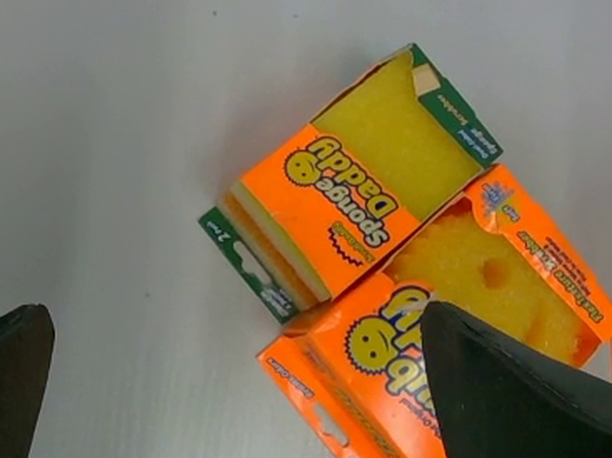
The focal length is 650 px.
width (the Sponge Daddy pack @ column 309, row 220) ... 68 millimeters
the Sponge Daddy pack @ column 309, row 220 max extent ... 138 millimeters
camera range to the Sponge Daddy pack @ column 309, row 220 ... 289 millimeters
